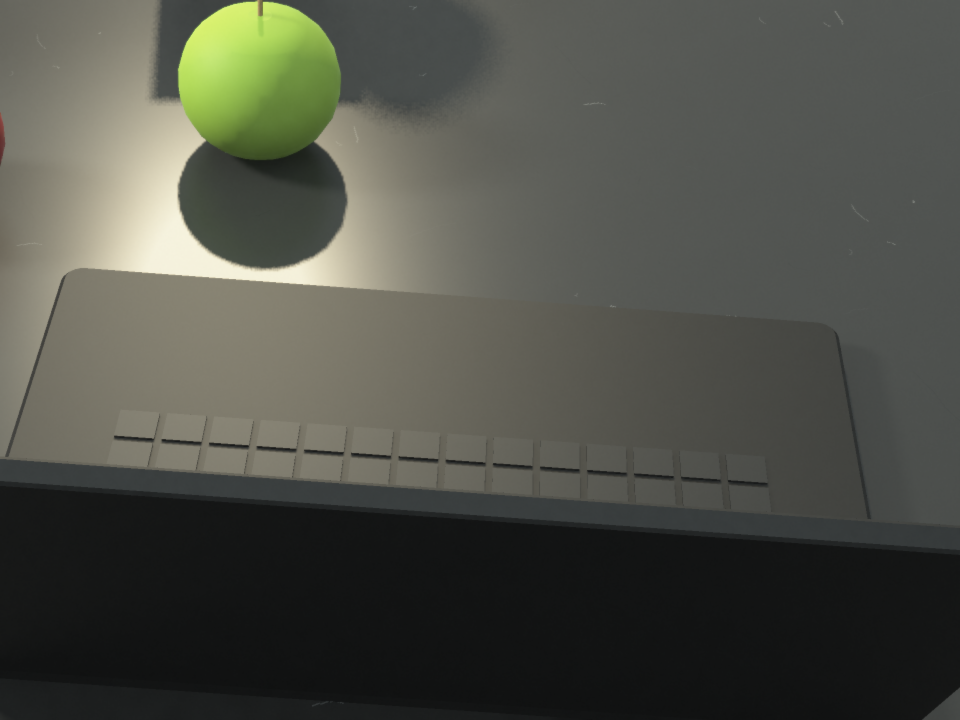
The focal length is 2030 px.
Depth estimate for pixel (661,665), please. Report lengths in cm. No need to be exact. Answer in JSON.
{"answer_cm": 66}
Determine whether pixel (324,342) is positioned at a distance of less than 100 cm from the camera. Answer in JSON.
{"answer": true}
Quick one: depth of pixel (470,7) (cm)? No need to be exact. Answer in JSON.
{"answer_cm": 113}
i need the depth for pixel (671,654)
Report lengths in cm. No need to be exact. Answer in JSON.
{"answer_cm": 64}
